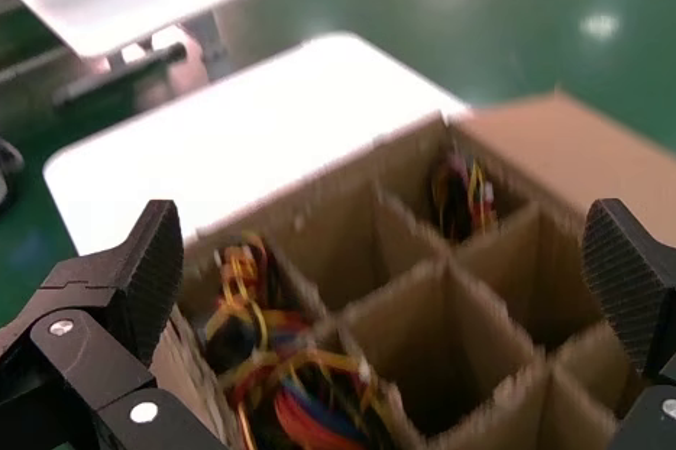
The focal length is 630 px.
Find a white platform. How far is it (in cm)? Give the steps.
Position in the image: (332, 94)
Edge pixels: (64, 219), (410, 70)
Apparent size = √((410 - 64)² + (219 - 70)²) = 377 px
Actual size ≈ 59.4 cm
Distance = focal length × actual size / apparent size = 630 × 59.4 / 377 = 99.3 cm
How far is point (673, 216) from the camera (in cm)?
43.9
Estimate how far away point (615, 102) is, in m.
1.928
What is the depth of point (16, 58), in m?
2.608
